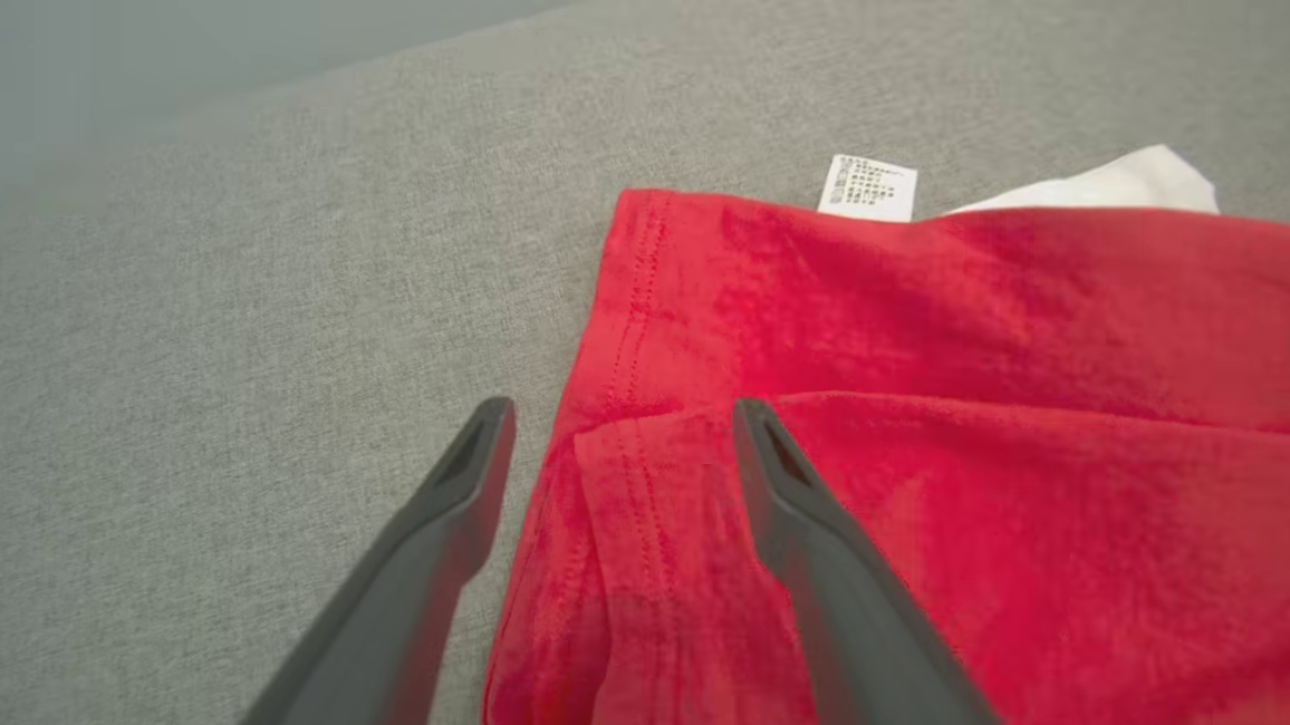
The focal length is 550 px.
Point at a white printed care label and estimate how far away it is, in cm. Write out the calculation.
Position in the image: (870, 185)
Opposite edges: (826, 183), (913, 196)
Size in pixels = sqrt((913 - 826)^2 + (196 - 183)^2) = 88 px
Physical size ≈ 2.6 cm
Distance from the camera = focal length * physical size / size in pixels = 550 * 2.6 / 88 = 16.2 cm
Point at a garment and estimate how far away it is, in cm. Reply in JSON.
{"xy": [1035, 375], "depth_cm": 13.1}
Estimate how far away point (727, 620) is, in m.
0.126
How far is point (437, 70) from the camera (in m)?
0.242
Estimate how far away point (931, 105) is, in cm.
20.6
